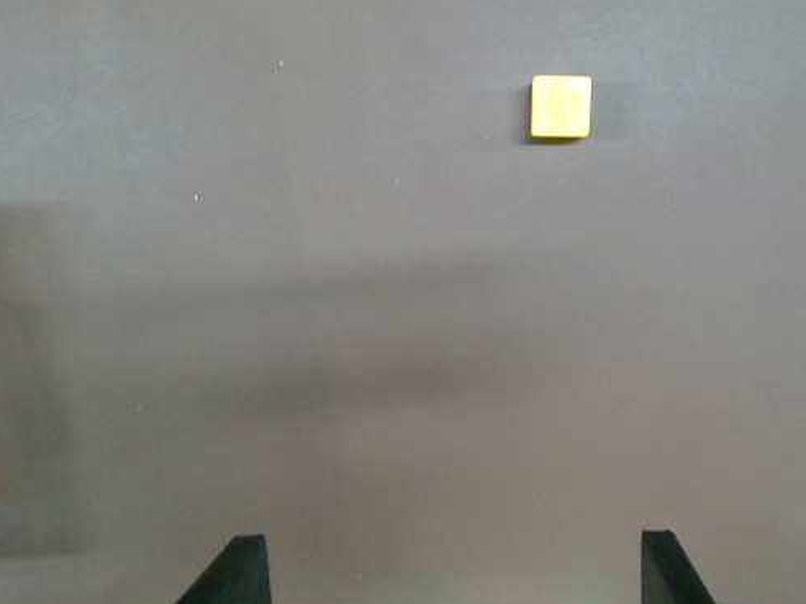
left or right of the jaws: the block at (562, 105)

That's right.

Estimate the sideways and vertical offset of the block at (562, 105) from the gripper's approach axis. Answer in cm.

It's 7.1 cm right and 19.1 cm up.

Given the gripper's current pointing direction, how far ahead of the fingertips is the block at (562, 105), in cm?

The block at (562, 105) is 40.1 cm ahead.

